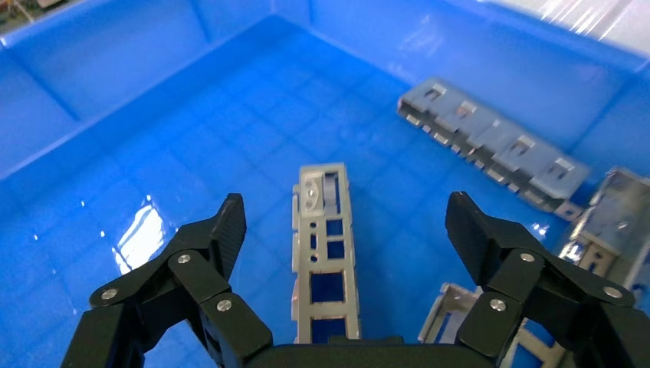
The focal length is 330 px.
camera-to-point at (x=210, y=215) distance (centimeters):
21
closest to lens, the point at (x=563, y=332) or the wider slotted plate near (x=495, y=146):
point at (x=563, y=332)
depth of the point at (x=537, y=349) (centimeters):
16
